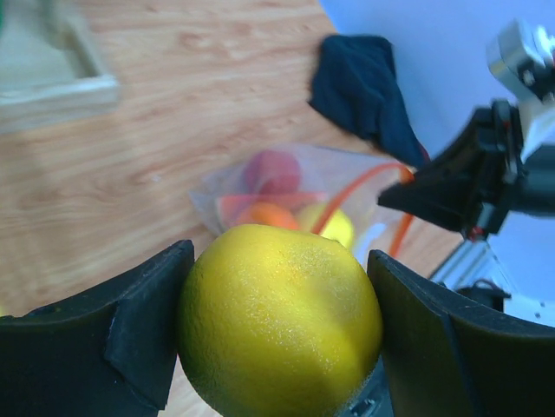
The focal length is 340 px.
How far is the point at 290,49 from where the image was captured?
654mm

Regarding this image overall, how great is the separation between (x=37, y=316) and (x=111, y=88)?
1.329 feet

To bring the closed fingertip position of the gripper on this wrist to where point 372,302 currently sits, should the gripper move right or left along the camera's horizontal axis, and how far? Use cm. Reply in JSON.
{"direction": "right", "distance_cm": 3.1}

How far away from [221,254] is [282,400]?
0.05 m

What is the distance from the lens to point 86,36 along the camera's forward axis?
40.3 centimetres

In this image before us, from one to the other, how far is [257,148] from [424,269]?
0.38 m

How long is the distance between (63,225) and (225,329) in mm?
359

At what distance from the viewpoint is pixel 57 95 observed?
1.189 feet

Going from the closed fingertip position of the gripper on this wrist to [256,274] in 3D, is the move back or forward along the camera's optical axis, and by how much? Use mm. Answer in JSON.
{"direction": "back", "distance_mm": 45}

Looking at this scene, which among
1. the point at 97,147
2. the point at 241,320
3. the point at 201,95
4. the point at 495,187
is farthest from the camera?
the point at 201,95

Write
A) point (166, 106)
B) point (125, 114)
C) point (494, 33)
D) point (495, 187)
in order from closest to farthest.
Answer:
point (495, 187), point (125, 114), point (166, 106), point (494, 33)

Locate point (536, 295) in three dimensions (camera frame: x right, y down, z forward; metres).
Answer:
(0.558, 0.185, 0.736)

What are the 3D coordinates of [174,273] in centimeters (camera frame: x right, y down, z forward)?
(-3.8, 2.2, 11.9)

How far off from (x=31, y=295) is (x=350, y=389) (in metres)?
0.37

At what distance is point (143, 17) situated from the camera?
1.690ft

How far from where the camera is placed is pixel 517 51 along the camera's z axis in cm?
20.1

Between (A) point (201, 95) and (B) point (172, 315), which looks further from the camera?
(A) point (201, 95)

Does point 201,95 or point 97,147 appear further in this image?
point 201,95

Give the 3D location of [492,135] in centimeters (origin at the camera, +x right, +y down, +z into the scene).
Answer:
(15.2, -5.5, 24.3)

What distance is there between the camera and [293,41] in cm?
66.7

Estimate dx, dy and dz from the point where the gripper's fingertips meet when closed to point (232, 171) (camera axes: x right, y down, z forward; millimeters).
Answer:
(-73, -78, 353)

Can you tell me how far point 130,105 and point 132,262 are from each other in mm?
216

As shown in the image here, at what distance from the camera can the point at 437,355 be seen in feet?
0.26

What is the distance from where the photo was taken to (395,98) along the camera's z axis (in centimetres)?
67.0

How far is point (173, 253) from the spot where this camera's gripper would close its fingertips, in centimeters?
4.6

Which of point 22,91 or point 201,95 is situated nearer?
point 22,91

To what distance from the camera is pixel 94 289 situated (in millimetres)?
91
